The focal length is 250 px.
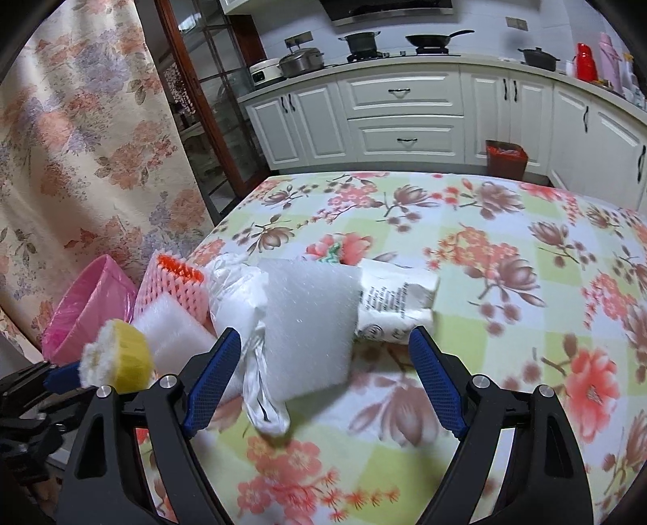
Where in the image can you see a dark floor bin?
(506, 160)

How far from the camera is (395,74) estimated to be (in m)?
1.065

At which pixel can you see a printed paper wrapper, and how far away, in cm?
(396, 307), 15.4 cm

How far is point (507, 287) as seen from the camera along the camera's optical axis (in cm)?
18.2

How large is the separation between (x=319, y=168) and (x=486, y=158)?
1204 millimetres

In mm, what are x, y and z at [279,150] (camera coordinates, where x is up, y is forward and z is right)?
(916, 1795, -359)

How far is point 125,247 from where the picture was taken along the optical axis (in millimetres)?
421

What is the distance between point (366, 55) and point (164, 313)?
178.4 cm

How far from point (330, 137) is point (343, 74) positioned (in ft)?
1.532

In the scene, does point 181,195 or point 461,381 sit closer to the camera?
point 461,381

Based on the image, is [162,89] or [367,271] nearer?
[367,271]

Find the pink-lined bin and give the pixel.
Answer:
[89,307]

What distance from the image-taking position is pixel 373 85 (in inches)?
45.94

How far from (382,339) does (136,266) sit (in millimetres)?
557

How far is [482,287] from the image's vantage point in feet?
0.627

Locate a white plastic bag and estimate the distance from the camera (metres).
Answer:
(239,299), 0.180 metres

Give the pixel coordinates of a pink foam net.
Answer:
[170,291]

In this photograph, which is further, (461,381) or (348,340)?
(348,340)

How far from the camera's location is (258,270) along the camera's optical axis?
0.663 ft

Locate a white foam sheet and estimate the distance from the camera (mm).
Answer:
[311,323], 145 mm

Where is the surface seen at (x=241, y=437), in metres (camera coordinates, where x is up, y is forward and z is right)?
(-0.134, 0.155, -0.066)

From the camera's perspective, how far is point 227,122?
171.4 centimetres

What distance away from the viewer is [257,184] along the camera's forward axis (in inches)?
78.95
